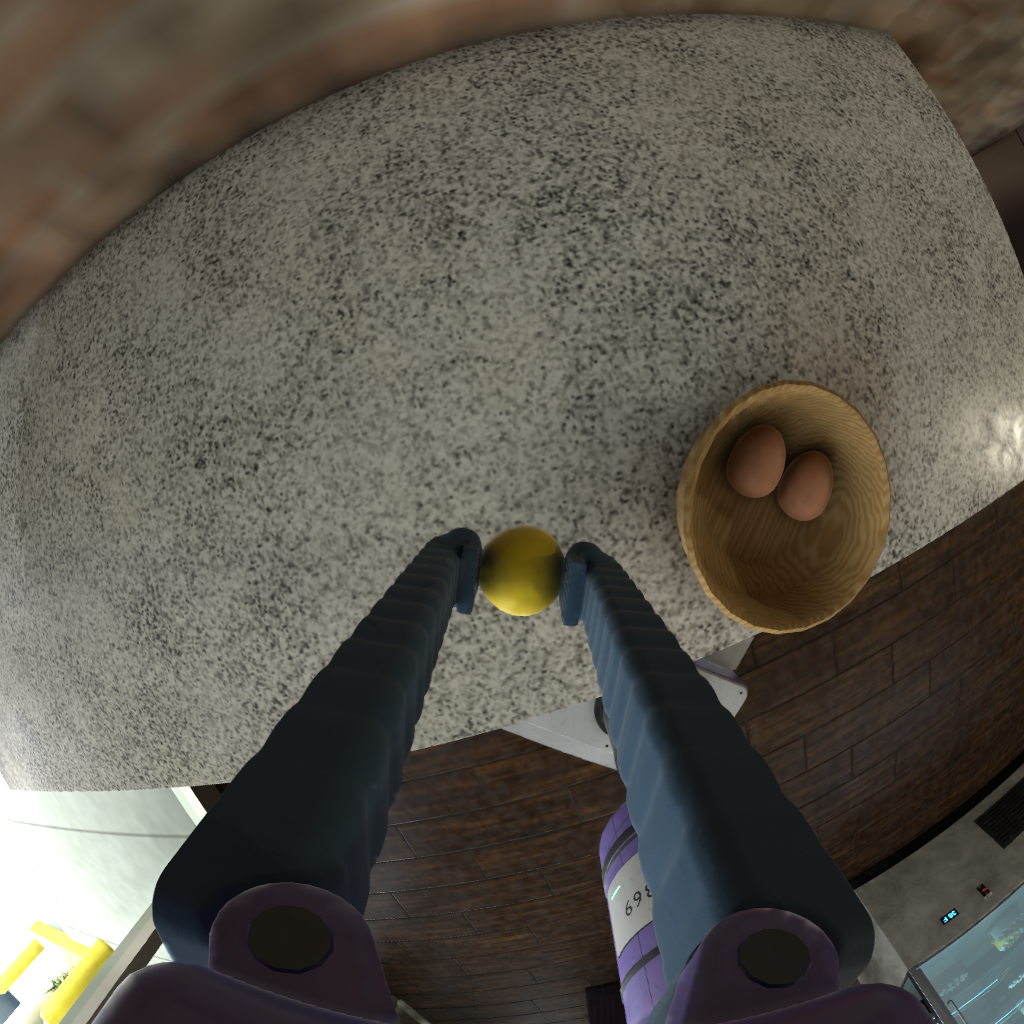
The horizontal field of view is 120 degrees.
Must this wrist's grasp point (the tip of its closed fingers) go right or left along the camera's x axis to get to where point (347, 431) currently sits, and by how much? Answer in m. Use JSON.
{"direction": "left", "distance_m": 0.136}

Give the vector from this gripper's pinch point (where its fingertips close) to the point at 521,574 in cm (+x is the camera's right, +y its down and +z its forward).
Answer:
(0.0, -0.2, -1.5)

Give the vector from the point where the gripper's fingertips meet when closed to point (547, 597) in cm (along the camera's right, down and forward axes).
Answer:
(1.6, 1.3, -0.6)

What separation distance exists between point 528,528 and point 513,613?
0.05 metres

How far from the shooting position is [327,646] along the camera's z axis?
391 mm

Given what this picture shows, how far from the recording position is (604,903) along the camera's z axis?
4.735ft

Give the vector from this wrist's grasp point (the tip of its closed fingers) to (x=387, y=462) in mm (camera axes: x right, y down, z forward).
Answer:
(-102, -78, 71)

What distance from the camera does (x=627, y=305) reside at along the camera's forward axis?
1.157ft

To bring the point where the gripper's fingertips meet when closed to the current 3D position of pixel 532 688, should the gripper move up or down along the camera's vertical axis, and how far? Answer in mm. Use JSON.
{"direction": "down", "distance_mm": 108}

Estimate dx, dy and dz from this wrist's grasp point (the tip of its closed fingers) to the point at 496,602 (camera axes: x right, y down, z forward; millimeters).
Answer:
(-15, 17, -3)

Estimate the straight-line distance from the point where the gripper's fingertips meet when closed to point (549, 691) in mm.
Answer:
145

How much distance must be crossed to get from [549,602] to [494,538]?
53 mm

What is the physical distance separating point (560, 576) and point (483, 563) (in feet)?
0.16

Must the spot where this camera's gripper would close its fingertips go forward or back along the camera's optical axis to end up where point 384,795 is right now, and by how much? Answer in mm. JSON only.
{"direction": "back", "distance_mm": 216}

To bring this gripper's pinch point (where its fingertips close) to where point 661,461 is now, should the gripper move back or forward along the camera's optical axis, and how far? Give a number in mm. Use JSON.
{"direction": "forward", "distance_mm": 66}

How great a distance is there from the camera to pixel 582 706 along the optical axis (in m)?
1.09

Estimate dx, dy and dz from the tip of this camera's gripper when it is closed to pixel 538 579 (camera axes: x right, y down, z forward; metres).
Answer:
(0.010, 0.001, -0.014)

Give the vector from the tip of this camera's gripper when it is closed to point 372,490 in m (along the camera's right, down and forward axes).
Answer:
(-0.115, -0.056, 0.074)

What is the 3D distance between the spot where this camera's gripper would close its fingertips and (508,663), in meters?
0.12

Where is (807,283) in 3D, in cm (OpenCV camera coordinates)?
(26.0, -20.1, 34.4)
